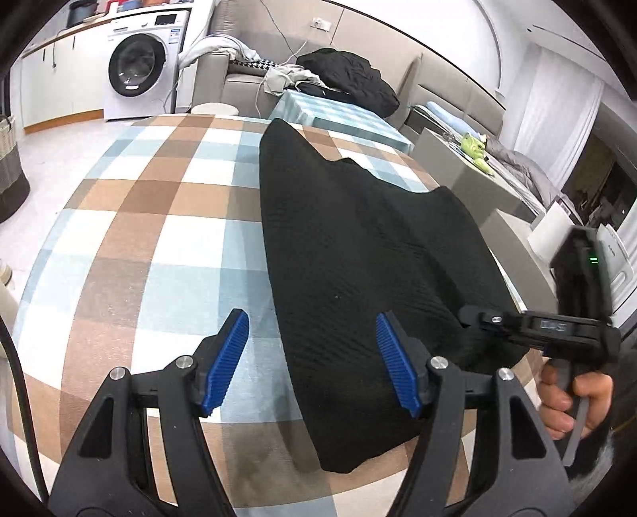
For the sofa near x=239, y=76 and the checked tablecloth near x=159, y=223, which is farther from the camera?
sofa

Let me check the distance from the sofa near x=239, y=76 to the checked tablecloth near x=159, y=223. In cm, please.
166.1

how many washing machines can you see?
just one

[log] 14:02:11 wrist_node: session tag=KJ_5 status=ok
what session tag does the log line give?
KJ_5

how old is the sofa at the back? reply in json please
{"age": null, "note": "can't tell the sofa's age from the photo"}

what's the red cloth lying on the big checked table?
the cloth is black, not red

